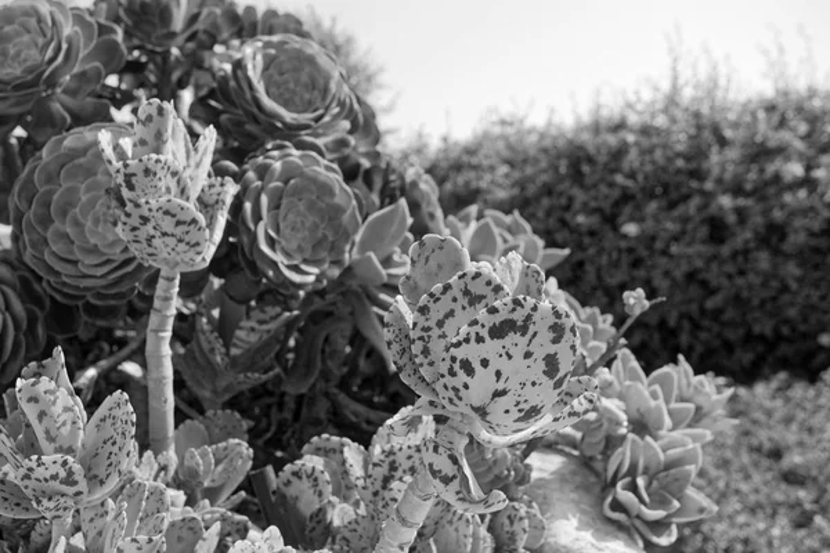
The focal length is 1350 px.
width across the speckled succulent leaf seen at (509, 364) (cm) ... 6
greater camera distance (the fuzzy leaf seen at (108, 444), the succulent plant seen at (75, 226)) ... succulent plant
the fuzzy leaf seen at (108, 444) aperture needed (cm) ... 3
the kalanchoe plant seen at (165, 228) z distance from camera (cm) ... 85
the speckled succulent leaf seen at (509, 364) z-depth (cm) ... 70
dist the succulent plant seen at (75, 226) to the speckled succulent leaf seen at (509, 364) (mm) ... 496
